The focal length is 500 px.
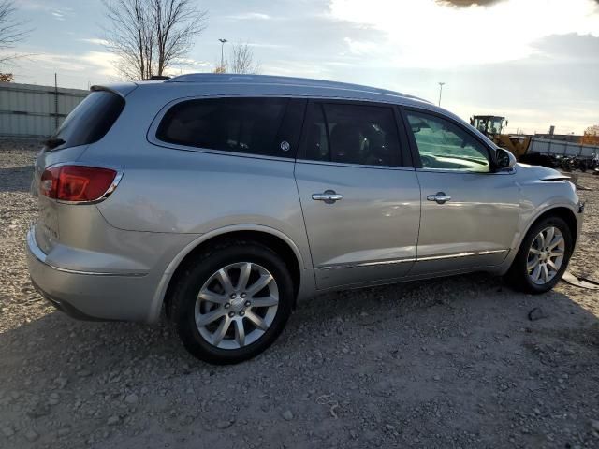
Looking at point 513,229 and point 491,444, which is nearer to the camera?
point 491,444

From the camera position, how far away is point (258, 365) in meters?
3.38

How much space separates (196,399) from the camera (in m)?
2.97

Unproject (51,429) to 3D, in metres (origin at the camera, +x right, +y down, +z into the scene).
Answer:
(-1.30, 1.08, 2.64)

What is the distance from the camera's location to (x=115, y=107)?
121 inches

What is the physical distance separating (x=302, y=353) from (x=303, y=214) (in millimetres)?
994

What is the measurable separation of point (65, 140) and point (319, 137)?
1.67 metres

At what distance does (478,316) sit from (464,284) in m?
0.79

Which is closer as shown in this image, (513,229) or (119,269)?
(119,269)

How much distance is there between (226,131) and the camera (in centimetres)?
325

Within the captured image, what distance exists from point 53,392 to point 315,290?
70.3 inches

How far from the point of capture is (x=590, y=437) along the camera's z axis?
2.73m

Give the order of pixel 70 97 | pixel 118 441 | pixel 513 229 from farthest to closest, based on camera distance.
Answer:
1. pixel 70 97
2. pixel 513 229
3. pixel 118 441

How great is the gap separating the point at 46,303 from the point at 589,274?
5.54m

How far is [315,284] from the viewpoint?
11.9 ft

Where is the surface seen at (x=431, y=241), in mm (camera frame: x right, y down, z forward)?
(1061, 139, 4031)

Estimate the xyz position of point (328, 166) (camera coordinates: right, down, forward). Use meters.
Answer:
(0.20, -0.41, 3.53)

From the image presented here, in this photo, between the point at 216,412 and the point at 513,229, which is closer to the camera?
the point at 216,412

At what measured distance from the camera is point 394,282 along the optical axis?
4082mm

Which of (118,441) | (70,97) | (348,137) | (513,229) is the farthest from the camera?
(70,97)

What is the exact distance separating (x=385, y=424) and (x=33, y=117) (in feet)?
76.5

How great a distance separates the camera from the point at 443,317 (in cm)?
424

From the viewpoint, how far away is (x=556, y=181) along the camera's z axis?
4.84m
